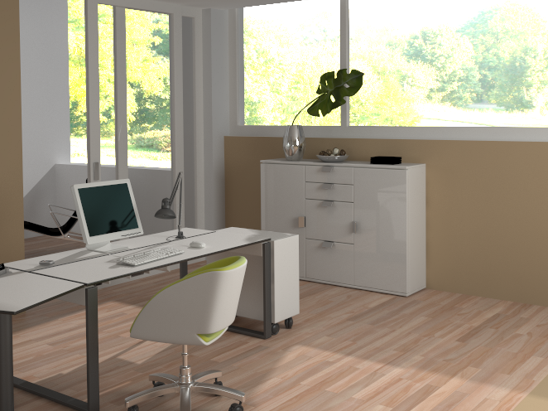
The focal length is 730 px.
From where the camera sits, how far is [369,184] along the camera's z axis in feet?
20.6

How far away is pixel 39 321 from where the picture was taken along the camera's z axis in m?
5.56

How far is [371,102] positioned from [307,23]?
1.05 meters

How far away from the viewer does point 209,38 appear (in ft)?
24.2

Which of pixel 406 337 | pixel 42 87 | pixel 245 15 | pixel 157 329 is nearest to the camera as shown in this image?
pixel 157 329

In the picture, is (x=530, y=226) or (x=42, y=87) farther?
(x=42, y=87)

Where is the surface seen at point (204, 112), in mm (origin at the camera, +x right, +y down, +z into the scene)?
(-730, -972, 7536)

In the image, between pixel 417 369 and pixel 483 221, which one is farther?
pixel 483 221

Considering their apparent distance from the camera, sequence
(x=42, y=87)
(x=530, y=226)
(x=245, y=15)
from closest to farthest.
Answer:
1. (x=530, y=226)
2. (x=245, y=15)
3. (x=42, y=87)

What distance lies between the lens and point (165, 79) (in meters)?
7.02

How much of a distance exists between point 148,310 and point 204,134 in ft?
13.3

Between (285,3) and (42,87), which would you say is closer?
(285,3)

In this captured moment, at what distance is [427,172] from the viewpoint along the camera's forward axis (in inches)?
250

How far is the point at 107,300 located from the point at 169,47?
2.51 meters

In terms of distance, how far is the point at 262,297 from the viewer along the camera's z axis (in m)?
5.17

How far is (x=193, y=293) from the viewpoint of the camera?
11.9 feet

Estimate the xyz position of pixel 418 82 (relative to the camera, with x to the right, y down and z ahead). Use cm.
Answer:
(128, -109, 642)

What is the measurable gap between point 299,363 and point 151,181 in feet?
9.66

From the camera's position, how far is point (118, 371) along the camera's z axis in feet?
14.8

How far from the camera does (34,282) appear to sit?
3821 mm

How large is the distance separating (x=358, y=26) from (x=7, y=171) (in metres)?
3.36

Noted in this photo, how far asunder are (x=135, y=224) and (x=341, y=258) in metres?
2.32

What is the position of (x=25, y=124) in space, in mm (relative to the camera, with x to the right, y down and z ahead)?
(-3098, -1003, 8958)
